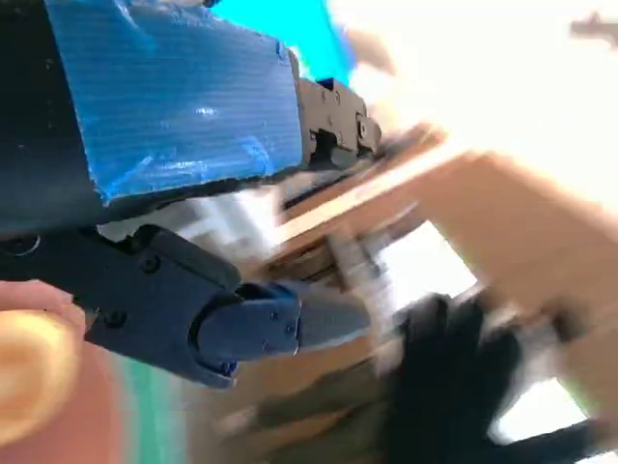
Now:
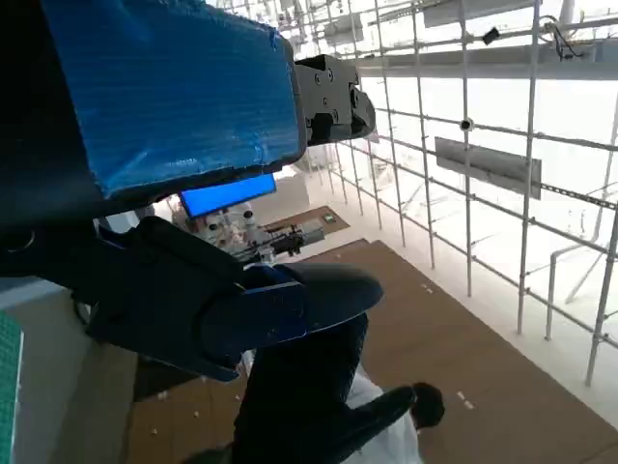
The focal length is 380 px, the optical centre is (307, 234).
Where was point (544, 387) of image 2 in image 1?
out of view
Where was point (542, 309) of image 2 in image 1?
out of view
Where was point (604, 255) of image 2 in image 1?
out of view
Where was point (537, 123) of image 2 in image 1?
out of view
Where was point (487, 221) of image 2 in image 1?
out of view
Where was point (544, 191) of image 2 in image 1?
out of view
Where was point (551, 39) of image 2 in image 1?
out of view
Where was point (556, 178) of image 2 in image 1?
out of view
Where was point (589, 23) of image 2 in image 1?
out of view
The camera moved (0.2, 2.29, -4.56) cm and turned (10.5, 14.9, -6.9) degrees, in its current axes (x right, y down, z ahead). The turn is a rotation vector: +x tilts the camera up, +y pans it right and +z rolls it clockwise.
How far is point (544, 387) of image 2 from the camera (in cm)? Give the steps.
Match in image 1: out of view, so can't triangulate
Estimated depth ≈ 214.8 cm
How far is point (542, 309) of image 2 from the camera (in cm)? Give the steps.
Match in image 1: out of view, so can't triangulate
Estimated depth ≈ 271.8 cm
